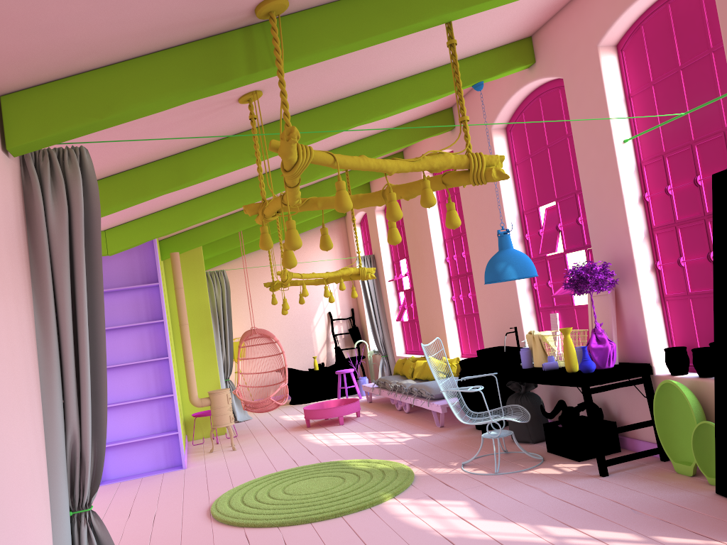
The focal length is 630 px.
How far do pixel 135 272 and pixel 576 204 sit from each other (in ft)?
17.8

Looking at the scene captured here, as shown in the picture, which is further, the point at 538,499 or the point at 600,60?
the point at 600,60

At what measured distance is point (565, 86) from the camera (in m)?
5.98

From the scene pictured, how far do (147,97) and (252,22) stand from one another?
732 millimetres

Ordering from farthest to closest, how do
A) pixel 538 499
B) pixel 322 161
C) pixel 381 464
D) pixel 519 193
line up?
pixel 519 193
pixel 381 464
pixel 538 499
pixel 322 161

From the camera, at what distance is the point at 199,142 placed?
535 centimetres

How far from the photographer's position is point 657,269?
539 centimetres

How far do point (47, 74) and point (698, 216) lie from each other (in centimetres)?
459

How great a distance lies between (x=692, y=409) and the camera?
4.65 metres

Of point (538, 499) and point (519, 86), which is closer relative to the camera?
point (538, 499)

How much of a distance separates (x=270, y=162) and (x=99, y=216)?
3760mm

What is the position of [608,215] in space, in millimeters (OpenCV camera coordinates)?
(2190, -575, 5620)

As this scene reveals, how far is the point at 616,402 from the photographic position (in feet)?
19.2

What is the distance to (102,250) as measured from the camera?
705 cm

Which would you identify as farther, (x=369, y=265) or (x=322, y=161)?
(x=369, y=265)

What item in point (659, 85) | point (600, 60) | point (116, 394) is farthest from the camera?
point (116, 394)

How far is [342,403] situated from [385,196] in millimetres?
6264

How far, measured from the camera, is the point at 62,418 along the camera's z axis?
3.35m

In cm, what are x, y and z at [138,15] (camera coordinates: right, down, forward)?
(-107, -125, 298)

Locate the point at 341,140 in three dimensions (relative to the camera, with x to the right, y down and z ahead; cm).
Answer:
(-26, -168, 756)

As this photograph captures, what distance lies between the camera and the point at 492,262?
240 inches

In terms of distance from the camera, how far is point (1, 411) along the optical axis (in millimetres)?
2613

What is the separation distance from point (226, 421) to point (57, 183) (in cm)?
569
